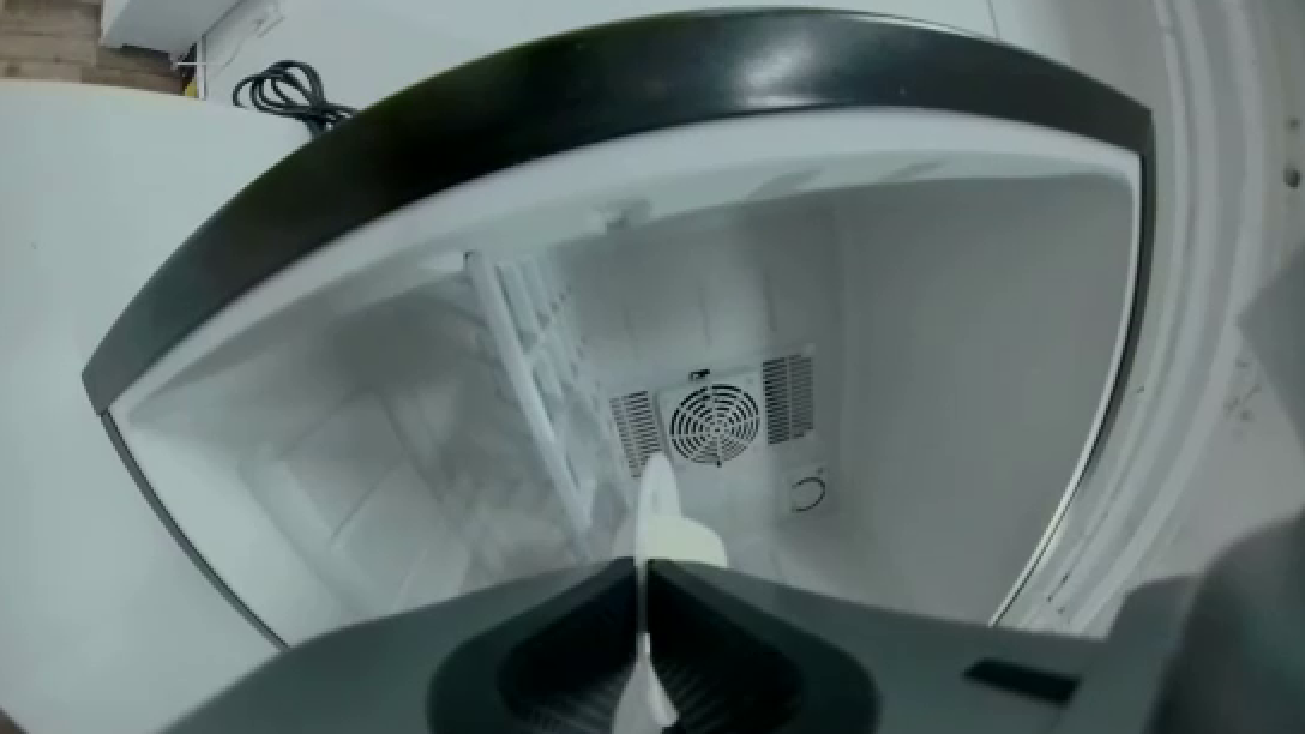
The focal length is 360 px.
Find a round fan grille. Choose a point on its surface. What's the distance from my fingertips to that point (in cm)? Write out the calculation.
Where the fingertips would meet: at (670, 549), depth ~ 11.0 cm
Round fan grille: at (713, 423), depth ~ 30.9 cm
Forward = object depth - fingertip depth = 30.9 - 11.0 = 19.9 cm
Right of the fingertips ~ 5.1 cm
Down from the fingertips ~ -1.8 cm
Straight-line distance = sqrt(forward**2 + right**2 + down**2) = sqrt(19.9**2 + 5.1**2 + (-1.8)**2) = 20.6 cm
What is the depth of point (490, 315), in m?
0.099
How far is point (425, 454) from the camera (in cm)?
27.8
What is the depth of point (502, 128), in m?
0.051
